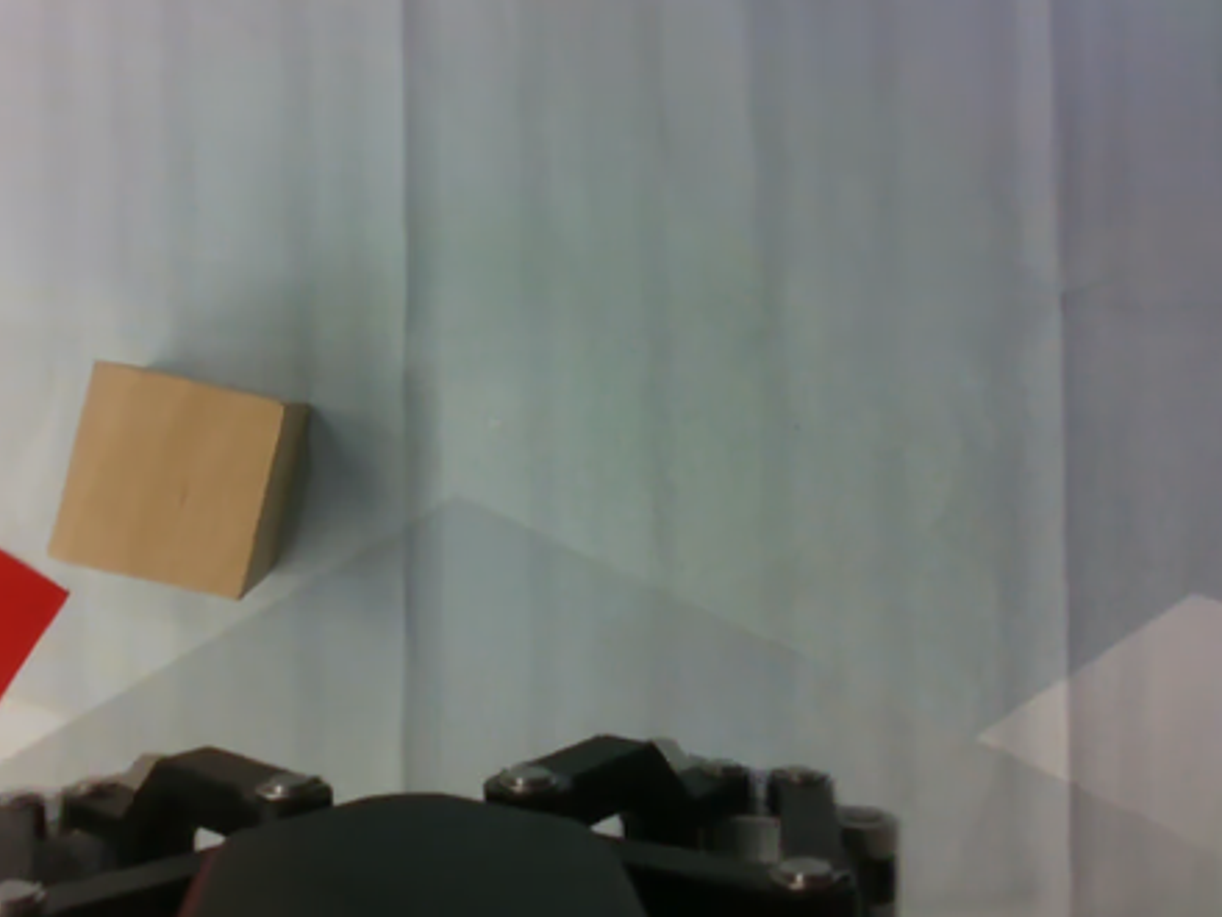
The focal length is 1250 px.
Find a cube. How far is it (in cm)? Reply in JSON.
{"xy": [184, 457], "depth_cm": 36.6}
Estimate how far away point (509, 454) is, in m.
0.426
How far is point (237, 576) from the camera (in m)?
0.367
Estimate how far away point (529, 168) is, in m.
0.426
